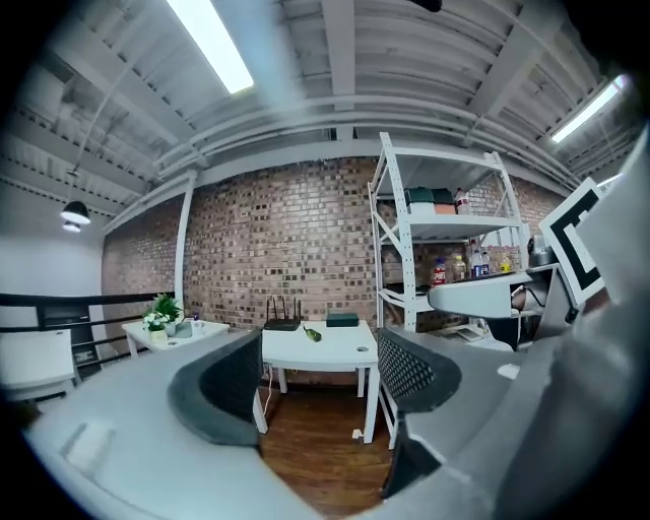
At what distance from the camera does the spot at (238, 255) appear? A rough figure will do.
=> 143 cm.
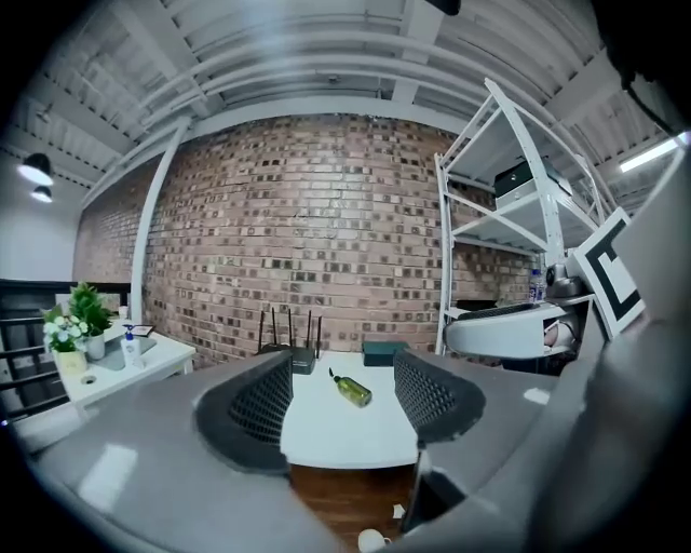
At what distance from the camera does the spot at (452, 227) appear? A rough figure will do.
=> 88 cm.
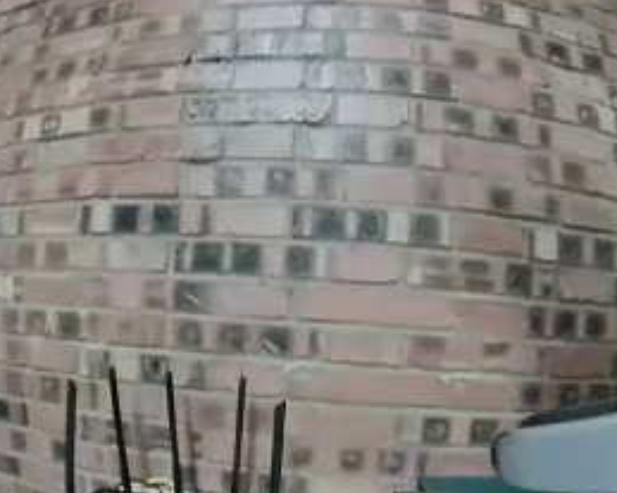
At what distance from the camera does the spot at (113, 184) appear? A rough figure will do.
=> 56 cm.
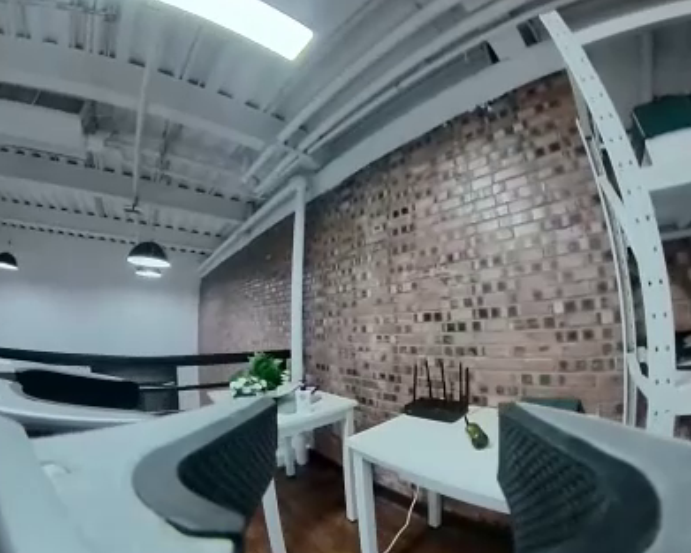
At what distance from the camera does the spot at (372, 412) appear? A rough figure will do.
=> 164 cm.
